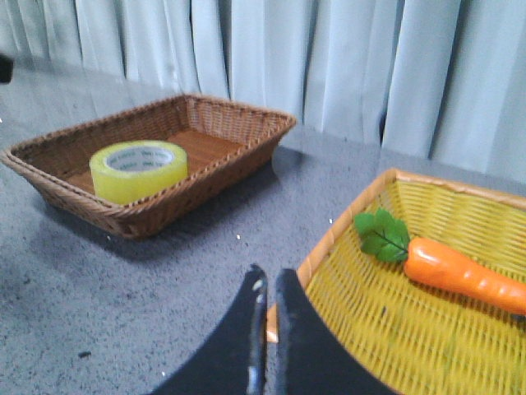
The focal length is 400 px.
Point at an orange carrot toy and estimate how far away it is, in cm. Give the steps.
Position in the image: (433, 263)
Edge pixels: (430, 285), (449, 248)
Apparent span = √((449 - 430)² + (285 - 248)²) = 42 px
Real span ≈ 3.7 cm
Distance from the camera = focal length × real span / apparent span = 400 × 3.7 / 42 = 35.2 cm
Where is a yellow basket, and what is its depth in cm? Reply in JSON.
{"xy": [428, 341], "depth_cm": 32.1}
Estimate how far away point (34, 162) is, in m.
0.509
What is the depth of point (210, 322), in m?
0.343
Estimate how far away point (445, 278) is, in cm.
35.1
